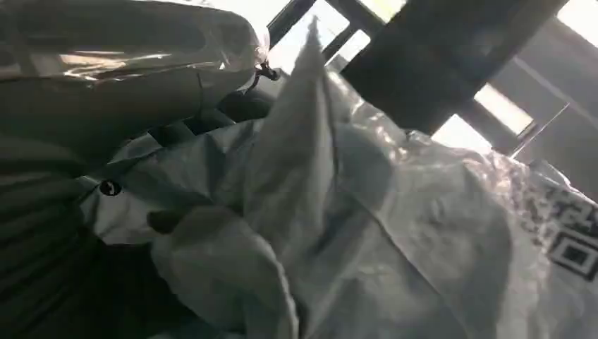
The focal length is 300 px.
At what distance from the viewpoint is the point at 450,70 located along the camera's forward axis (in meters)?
0.367

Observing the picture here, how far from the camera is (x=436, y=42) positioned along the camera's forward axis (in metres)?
0.372

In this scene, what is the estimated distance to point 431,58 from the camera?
372 mm

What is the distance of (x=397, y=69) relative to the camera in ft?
1.246

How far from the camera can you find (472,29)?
1.195ft

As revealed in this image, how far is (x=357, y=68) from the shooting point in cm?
39.0

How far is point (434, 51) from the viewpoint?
0.372 m

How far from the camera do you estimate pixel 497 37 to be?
358mm
